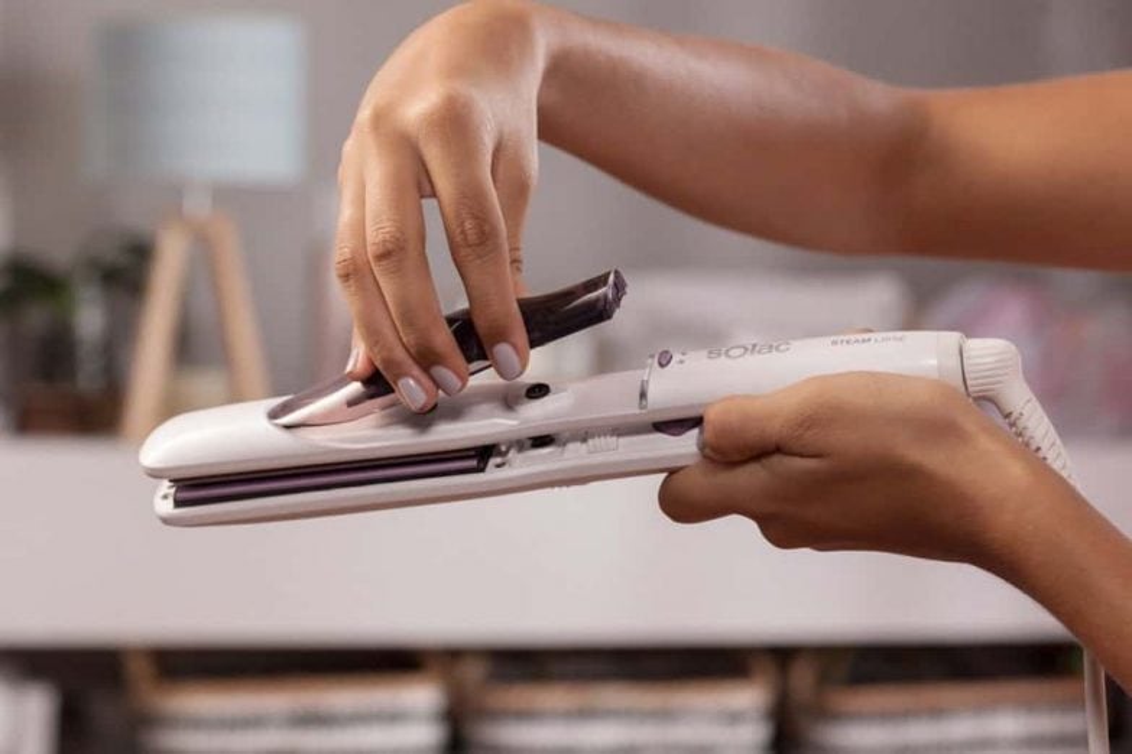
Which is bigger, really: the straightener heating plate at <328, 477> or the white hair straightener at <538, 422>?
The white hair straightener, at its longest.
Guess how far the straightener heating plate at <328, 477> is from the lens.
Maybe 931 millimeters.
